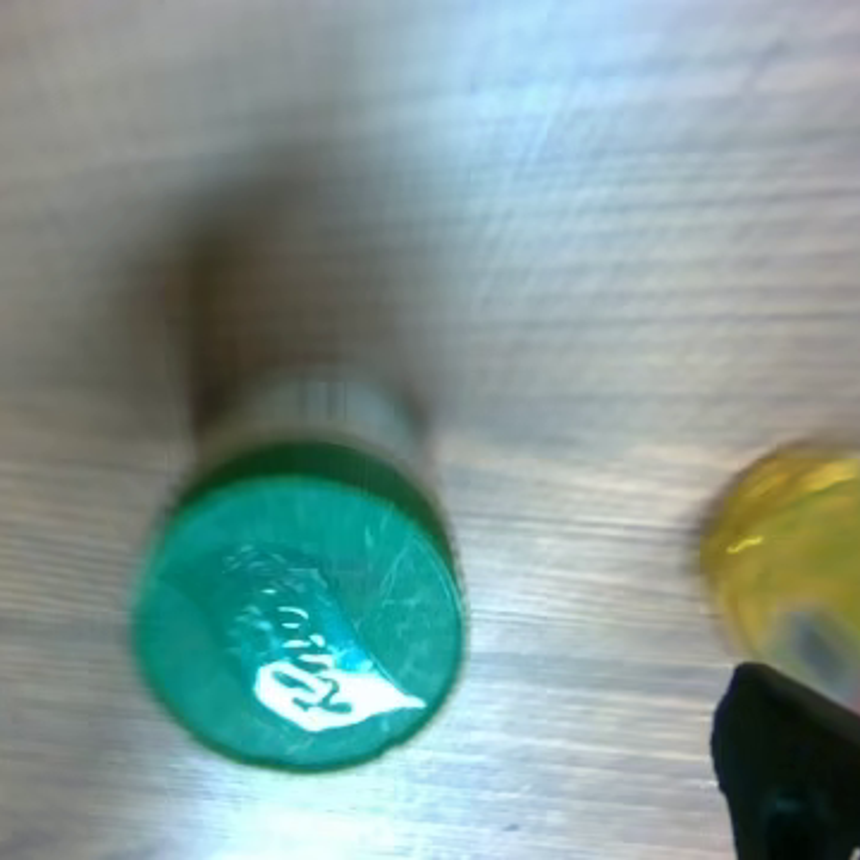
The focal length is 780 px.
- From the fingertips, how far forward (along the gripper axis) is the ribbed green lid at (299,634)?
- 5.6 centimeters
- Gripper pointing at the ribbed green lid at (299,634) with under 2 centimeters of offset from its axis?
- no
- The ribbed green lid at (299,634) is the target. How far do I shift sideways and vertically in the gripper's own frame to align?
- 0.3 centimeters to the left, 3.7 centimeters down
